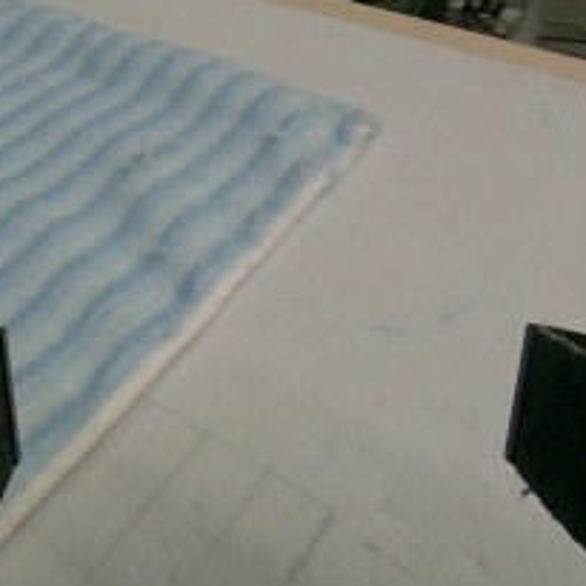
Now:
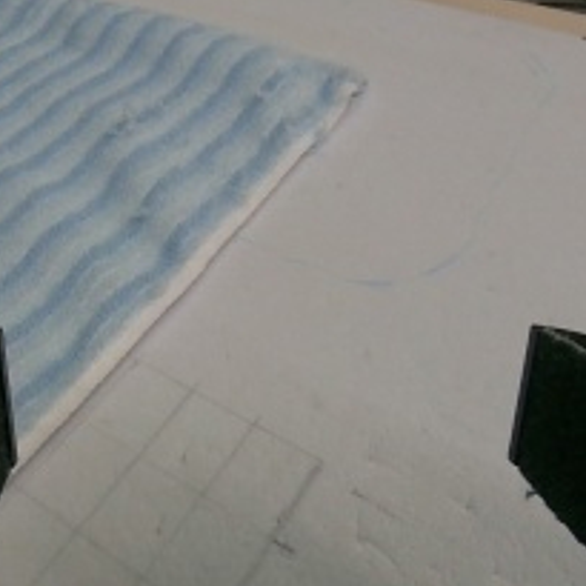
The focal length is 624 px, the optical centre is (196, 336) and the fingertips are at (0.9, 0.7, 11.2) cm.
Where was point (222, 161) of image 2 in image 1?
[237, 200]
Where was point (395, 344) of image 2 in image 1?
[407, 392]
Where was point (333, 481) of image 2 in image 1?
[345, 532]
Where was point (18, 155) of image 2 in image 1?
[34, 186]
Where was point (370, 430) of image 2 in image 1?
[382, 479]
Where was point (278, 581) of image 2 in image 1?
out of view
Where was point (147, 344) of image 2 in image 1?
[161, 385]
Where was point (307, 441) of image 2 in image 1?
[320, 490]
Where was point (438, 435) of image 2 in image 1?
[450, 488]
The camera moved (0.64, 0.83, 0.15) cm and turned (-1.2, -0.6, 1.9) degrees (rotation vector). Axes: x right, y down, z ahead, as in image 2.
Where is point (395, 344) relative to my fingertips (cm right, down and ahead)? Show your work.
Match in image 1: (407, 392)
Lens distortion: small
Without the rotation = (407, 392) rotated by (1.2, 0.6, -1.9) degrees = (416, 372)
Shift in y = 372 - 344 = 28 px
Pixels from centre = 372 - 336 = 36 px
Depth = (focal length * move down - pixels from centre * move ahead) / shift = (624 * 0.83 - 36 * 0.15) / 28 = (517.92 - 5.4) / 28 = 512.52 / 28 = 18.3 cm
Right of the camera = (x - centre x) * depth / focal length = (395 - 196) * 18.3 / 624 = 5.8 cm
Down from the camera = (y - centre y) * depth / focal length = (344 - 336) * 18.3 / 624 = 0.2 cm
From the fingertips = (right, down, depth) - fingertips = (5.8, 0.2, 18.3) - (0.9, 0.7, 11.2) = (4.9, -0.5, 7.1) cm
If I closed now, would that point be between the fingertips? no
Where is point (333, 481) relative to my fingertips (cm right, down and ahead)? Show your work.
Match in image 1: (345, 532)
Lens distortion: small
Without the rotation = (345, 532) rotated by (1.2, 0.6, -1.9) degrees = (357, 513)
Shift in y = 513 - 481 = 32 px
Pixels from centre = 513 - 336 = 177 px
Depth = (focal length * move down - pixels from centre * move ahead) / shift = (624 * 0.83 - 177 * 0.15) / 32 = (517.92 - 26.55) / 32 = 491.37 / 32 = 15.4 cm
Right of the camera = (x - centre x) * depth / focal length = (333 - 196) * 15.4 / 624 = 3.4 cm
Down from the camera = (y - centre y) * depth / focal length = (481 - 336) * 15.4 / 624 = 3.6 cm
From the fingertips = (right, down, depth) - fingertips = (3.4, 3.6, 15.4) - (0.9, 0.7, 11.2) = (2.5, 2.9, 4.2) cm
If I closed now, would that point be between the fingertips? no
